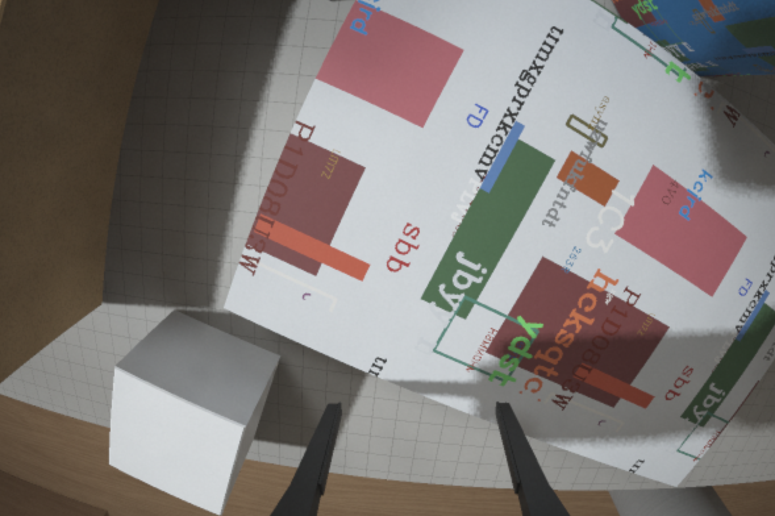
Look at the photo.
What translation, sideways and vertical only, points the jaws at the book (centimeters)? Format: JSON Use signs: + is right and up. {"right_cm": 3.2, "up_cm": 4.9}
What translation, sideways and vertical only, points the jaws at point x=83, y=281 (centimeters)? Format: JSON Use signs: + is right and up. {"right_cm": -11.1, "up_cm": 3.4}
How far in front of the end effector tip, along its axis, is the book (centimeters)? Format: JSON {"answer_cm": 1.4}
